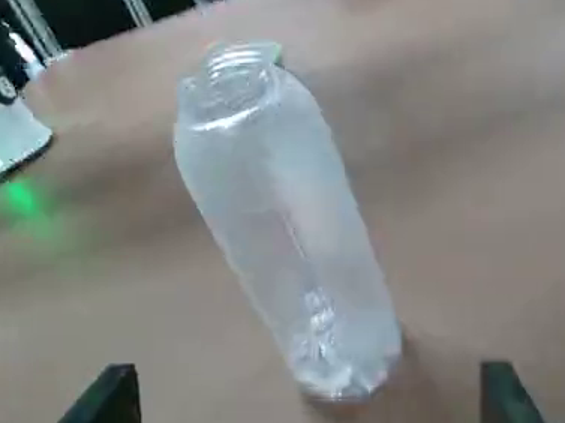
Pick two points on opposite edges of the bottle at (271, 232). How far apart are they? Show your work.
Physical span ≈ 8.3 cm
Edge pixels: (224, 256), (350, 193)
Apparent span = √((350 - 224)² + (256 - 193)²) = 141 px
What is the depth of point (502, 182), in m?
0.549
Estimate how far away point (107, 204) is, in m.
0.758
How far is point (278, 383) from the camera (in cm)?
43.0
